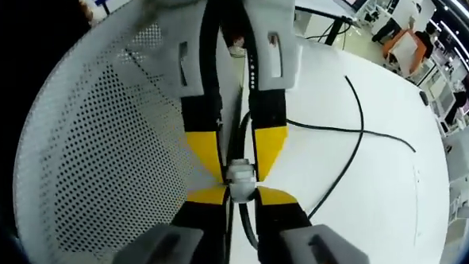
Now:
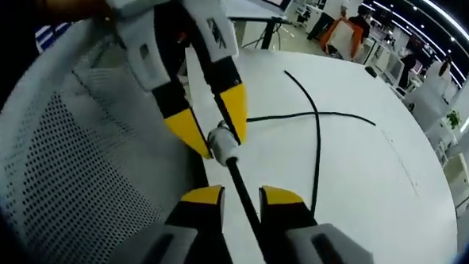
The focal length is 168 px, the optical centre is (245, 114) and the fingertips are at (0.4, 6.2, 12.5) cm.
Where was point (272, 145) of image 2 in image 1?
[310, 151]
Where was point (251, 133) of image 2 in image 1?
[295, 136]
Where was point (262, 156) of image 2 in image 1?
[296, 160]
